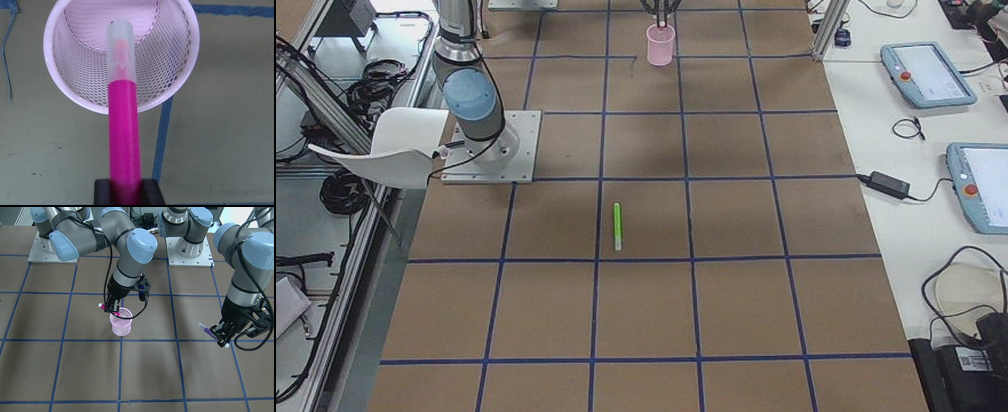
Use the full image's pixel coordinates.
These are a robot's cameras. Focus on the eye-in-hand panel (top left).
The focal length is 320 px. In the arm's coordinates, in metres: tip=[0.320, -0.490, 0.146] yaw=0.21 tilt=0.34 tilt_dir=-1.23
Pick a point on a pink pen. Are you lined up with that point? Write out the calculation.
Pink pen: pixel (123, 120)
Going straight down, the gripper lands at: (125, 199)
Offset right in the image ~ 0.001 m
Offset up in the image ~ 0.037 m
Image right, in the arm's axes = (cos(yaw), sin(yaw)) = (cos(0.21), sin(0.21)) = (0.978, 0.208)
Image up, in the arm's axes = (-sin(yaw), cos(yaw)) = (-0.208, 0.978)
Move = offset right * image right + offset up * image up = 0.001 * (0.978, 0.208) + 0.037 * (-0.208, 0.978) = (-0.007, 0.036) m
New position = tip + move = (0.320, -0.490) + (-0.007, 0.036) = (0.313, -0.454) m
Length of the move = sqrt((-0.007)**2 + 0.036**2) = 0.037 m
Lined up (within 0.02 m)? 0.037 >= 0.02, so no
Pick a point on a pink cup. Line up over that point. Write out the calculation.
Pink cup: pixel (173, 58)
Going straight down, the gripper lands at: (125, 199)
Offset right in the image ~ 0.041 m
Offset up in the image ~ 0.045 m
Image right, in the arm's axes = (cos(yaw), sin(yaw)) = (cos(0.21), sin(0.21)) = (0.978, 0.208)
Image up, in the arm's axes = (-sin(yaw), cos(yaw)) = (-0.208, 0.978)
Move = offset right * image right + offset up * image up = 0.041 * (0.978, 0.208) + 0.045 * (-0.208, 0.978) = (0.031, 0.053) m
New position = tip + move = (0.320, -0.490) + (0.031, 0.053) = (0.351, -0.437) m
Length of the move = sqrt(0.031**2 + 0.053**2) = 0.061 m
Lined up before the move (within 0.02 m)? 0.061 >= 0.02, so no
